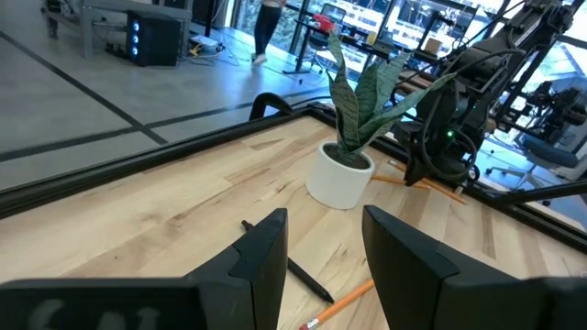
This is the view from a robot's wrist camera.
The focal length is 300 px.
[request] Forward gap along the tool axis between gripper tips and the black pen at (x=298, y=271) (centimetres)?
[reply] The black pen at (x=298, y=271) is 18.1 cm ahead.
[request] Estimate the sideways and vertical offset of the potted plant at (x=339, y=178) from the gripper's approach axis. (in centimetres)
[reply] The alignment correction needed for the potted plant at (x=339, y=178) in the gripper's own frame is 5.4 cm to the right and 11.3 cm down.
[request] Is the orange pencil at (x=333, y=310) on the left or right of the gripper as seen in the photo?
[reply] That's right.
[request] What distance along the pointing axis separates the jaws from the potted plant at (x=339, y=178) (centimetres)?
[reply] Estimated 32.2 cm.
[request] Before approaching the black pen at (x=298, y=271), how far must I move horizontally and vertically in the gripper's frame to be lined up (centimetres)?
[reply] To line the gripper up with the black pen at (x=298, y=271) in its own frame, it should move 0.9 cm to the left and 17.1 cm down.
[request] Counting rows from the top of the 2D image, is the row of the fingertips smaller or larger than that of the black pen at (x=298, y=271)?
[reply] The row number is smaller for the fingertips.
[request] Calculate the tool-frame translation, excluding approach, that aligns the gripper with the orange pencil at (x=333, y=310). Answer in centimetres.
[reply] It's 2.8 cm to the right and 19.1 cm down.
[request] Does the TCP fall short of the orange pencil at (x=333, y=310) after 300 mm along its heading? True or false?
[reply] false
